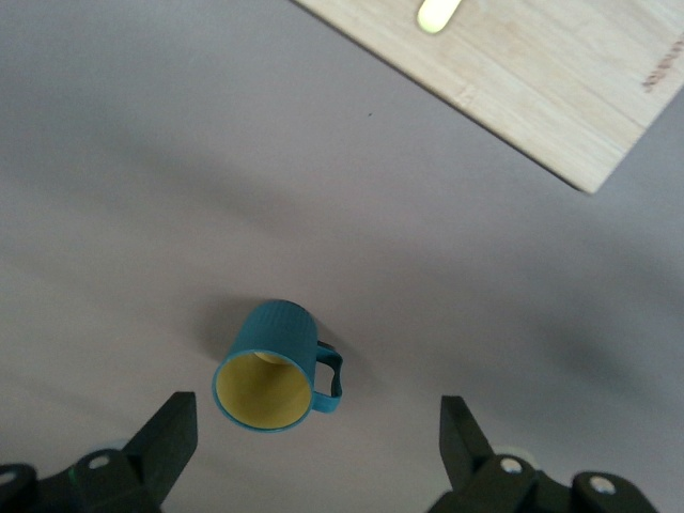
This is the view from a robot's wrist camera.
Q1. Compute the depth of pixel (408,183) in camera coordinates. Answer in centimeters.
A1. In this image, the depth of pixel (408,183) is roughly 37.1cm.

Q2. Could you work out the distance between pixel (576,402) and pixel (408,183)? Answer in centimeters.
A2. Going straight from pixel (576,402) to pixel (408,183) covers 30.9cm.

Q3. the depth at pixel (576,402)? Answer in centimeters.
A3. Pixel (576,402) has a depth from the camera of 45.0cm.

